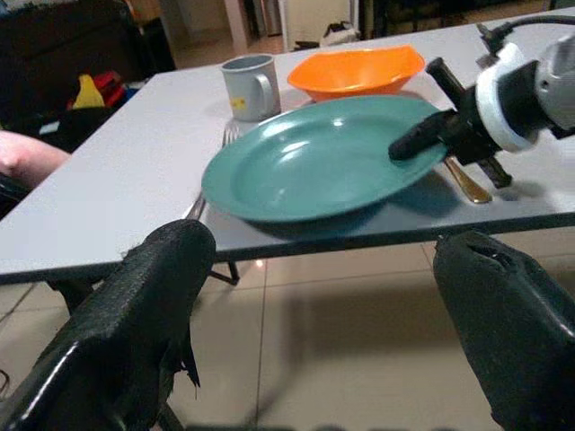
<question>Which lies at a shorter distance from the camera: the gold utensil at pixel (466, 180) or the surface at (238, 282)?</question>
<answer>the gold utensil at pixel (466, 180)</answer>
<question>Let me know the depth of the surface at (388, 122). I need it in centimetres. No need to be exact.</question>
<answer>39 centimetres</answer>
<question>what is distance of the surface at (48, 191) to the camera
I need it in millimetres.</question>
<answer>472 millimetres</answer>
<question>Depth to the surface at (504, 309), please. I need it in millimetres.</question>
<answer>70 millimetres</answer>
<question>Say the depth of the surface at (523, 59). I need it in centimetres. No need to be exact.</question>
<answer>28 centimetres</answer>
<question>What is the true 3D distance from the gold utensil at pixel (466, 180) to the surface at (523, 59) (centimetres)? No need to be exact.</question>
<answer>11 centimetres</answer>
